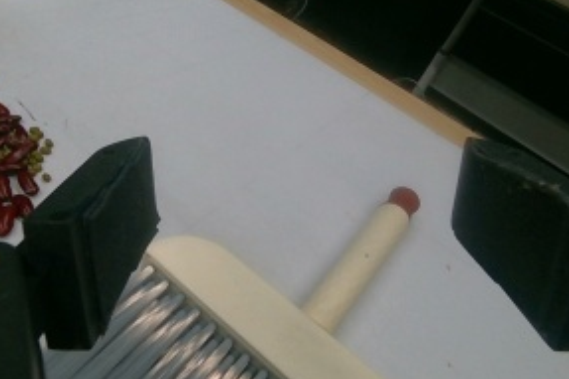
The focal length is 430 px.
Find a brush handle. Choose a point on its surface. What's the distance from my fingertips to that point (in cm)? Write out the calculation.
Where the fingertips would meet: at (305, 175), depth ≈ 11.2 cm
Brush handle: at (343, 284), depth ≈ 23.6 cm
Forward = object depth - fingertip depth = 23.6 - 11.2 = 12.4 cm
Right of the fingertips ≈ 3.1 cm
Down from the fingertips ≈ 6.7 cm
Straight-line distance = √(forward² + right² + down²) = √(12.4² + 3.1² + 6.7²) = 14.4 cm
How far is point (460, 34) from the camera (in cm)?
156.7
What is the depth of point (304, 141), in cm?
34.5
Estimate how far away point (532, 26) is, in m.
1.432
